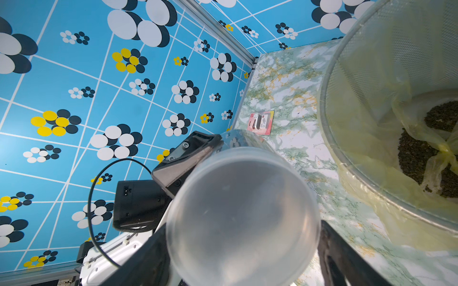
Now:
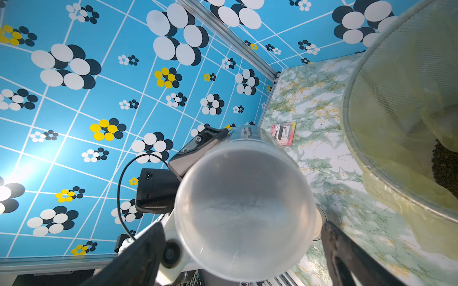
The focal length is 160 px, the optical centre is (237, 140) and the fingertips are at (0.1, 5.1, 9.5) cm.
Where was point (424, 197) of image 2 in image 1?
[398, 196]
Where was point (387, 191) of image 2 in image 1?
[363, 190]
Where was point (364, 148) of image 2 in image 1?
[340, 143]
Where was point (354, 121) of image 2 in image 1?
[330, 114]
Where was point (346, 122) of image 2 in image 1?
[323, 115]
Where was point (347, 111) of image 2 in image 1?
[324, 103]
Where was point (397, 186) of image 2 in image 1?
[373, 184]
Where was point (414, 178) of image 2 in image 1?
[388, 174]
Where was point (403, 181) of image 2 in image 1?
[378, 178]
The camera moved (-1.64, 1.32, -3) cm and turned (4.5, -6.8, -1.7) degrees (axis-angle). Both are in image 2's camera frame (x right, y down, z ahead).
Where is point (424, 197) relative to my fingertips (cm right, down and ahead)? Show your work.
In image 1: (398, 196)
Lens distortion: small
Corrected for the turn = (398, 196) rotated by (-4.5, 6.8, 1.7) degrees = (447, 226)
Parallax in y = 226 - 197 = 29 px
Pixels from centre = 226 - 140 = 86 px
Depth = (focal length * move down - pixels from centre * move ahead) / parallax = (160 * 1.32 - 86 * (-3)) / 29 = (211.2 - (-258)) / 29 = 469.2 / 29 = 16.2 cm
Right of the camera ~ 18.9 cm
Down from the camera ~ 5.5 cm
From the fingertips = (right, down, depth) - fingertips = (18.9, 5.5, 16.2) - (0.1, 5.1, 9.5) = (18.8, 0.4, 6.7) cm
Would closing now pinch that exact spot? no
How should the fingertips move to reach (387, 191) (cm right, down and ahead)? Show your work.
In image 1: (363, 190)
Lens distortion: small
Corrected for the turn = (363, 190) rotated by (-4.5, 6.8, 1.7) degrees = (400, 215)
Parallax in y = 215 - 191 = 24 px
Pixels from centre = 215 - 140 = 75 px
Depth = (focal length * move down - pixels from centre * move ahead) / parallax = (160 * 1.32 - 75 * (-3)) / 24 = (211.2 - (-225)) / 24 = 436.2 / 24 = 18.2 cm
Right of the camera ~ 17.0 cm
Down from the camera ~ 5.5 cm
From the fingertips = (right, down, depth) - fingertips = (17.0, 5.5, 18.2) - (0.1, 5.1, 9.5) = (16.9, 0.4, 8.7) cm
Would closing now pinch that exact spot? no
